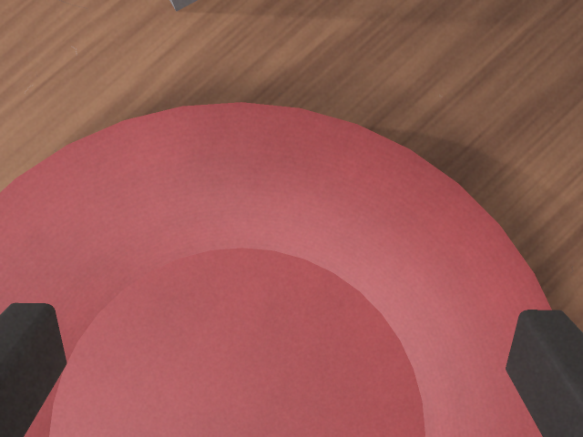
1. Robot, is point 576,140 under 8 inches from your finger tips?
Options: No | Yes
Yes
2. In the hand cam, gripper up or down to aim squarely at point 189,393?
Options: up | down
down
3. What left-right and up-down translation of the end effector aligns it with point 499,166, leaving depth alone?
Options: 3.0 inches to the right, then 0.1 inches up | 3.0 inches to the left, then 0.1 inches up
3.0 inches to the right, then 0.1 inches up
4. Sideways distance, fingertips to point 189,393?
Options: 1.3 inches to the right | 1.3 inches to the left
1.3 inches to the left
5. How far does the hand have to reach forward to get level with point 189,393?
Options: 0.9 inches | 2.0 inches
2.0 inches
